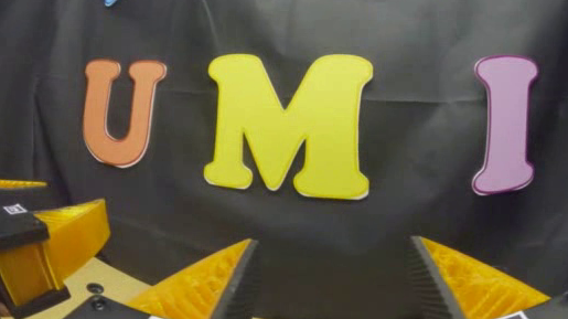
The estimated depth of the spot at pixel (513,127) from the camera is 0.593 m.
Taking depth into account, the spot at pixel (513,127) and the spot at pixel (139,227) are 0.875 m apart.
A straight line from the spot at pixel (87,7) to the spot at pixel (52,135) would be 0.414 m long.
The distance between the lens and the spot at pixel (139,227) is 0.835 m.
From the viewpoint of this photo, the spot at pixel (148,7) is 0.753 m away.
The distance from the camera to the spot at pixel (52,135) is 0.878 m.
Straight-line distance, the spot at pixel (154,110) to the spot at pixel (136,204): 0.262 m.
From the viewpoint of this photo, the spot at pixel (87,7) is 0.804 m away.
